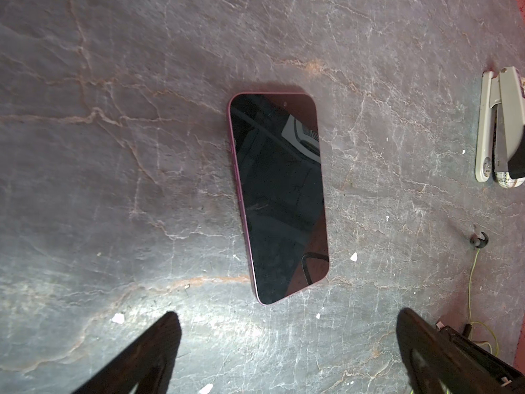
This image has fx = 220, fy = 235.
Input: How far is the phone at pixel (274,134) displaced sideways from the gripper fingers?
Output: Left 1.0 cm.
Input: From the tips of the fingers, how far forward along the approach axis is the phone at pixel (274,134)?
Output: 9.7 cm.
